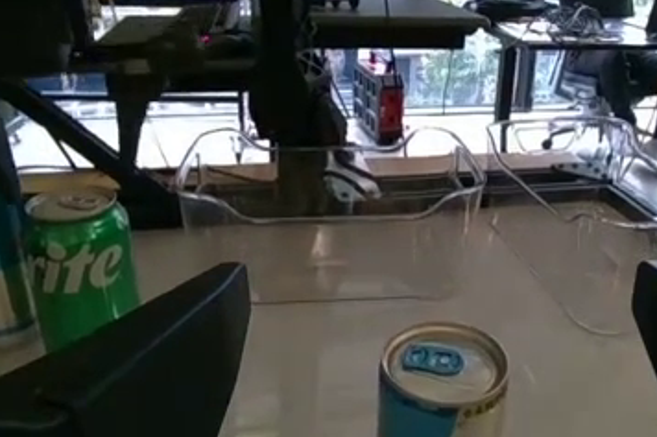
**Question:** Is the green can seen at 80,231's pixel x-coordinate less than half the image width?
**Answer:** yes

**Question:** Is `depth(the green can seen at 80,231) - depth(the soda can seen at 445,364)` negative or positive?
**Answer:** positive

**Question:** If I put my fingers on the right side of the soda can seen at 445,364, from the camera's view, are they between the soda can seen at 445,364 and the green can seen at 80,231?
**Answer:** no

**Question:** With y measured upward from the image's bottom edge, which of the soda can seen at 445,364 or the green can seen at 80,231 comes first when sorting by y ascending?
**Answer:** the soda can

